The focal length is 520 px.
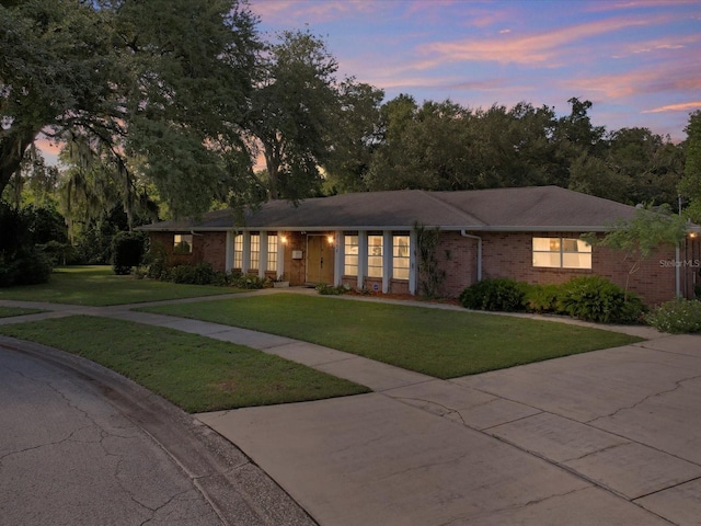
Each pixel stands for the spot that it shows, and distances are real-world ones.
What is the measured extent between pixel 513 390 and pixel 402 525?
374 cm

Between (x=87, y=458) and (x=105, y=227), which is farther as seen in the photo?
(x=105, y=227)

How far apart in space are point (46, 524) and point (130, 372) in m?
4.29

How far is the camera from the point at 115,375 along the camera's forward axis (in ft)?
25.4

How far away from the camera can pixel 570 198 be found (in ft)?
57.8

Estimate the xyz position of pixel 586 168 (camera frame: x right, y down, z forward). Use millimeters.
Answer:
(13508, -5422, 29656)

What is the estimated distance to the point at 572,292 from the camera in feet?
43.8

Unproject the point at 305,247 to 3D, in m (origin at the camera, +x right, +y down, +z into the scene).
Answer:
(-1.91, -0.67, 21.72)

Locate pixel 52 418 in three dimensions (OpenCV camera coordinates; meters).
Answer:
(-3.34, 1.73, 5.79)

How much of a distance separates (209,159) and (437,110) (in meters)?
25.6

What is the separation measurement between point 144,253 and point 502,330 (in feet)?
77.7

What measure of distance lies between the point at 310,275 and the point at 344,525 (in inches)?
705

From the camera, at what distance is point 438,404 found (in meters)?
6.25

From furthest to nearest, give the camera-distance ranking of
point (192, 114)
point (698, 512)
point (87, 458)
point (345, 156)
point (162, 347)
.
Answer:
point (345, 156) > point (192, 114) > point (162, 347) > point (87, 458) > point (698, 512)

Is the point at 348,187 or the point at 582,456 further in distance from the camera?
the point at 348,187

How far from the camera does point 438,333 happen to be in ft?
35.1

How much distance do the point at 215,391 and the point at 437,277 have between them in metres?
11.8

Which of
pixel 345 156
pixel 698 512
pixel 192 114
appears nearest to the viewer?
pixel 698 512

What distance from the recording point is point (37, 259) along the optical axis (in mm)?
21922

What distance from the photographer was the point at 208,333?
35.2 feet

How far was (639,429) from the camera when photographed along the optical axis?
5469 millimetres

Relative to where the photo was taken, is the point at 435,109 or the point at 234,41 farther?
the point at 435,109

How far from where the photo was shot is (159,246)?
26359 millimetres
